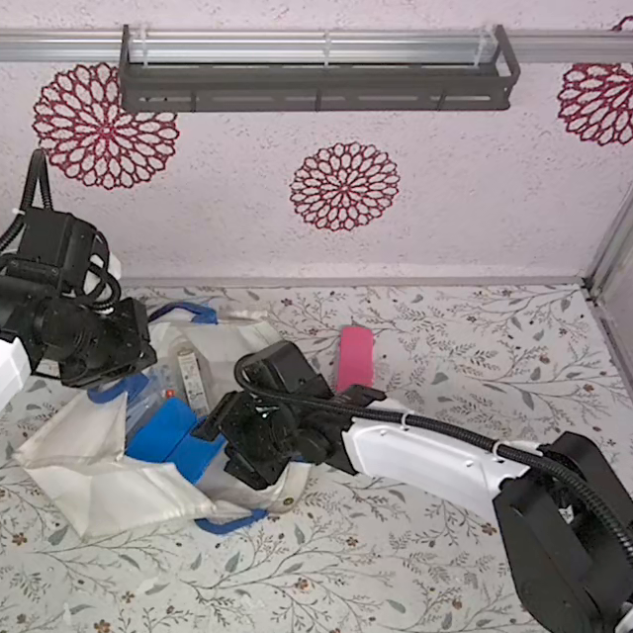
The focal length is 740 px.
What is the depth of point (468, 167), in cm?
112.2
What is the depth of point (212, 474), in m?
0.95
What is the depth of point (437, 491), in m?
0.62
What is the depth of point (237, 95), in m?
0.91
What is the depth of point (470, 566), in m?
0.93
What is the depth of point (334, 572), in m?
0.92
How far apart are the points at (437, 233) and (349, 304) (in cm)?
18.8
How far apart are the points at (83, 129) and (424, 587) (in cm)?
77.6
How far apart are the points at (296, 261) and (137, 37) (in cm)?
47.8
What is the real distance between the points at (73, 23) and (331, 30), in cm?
33.1
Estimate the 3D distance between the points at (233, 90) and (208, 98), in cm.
3.7
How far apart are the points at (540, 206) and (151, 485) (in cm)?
78.3
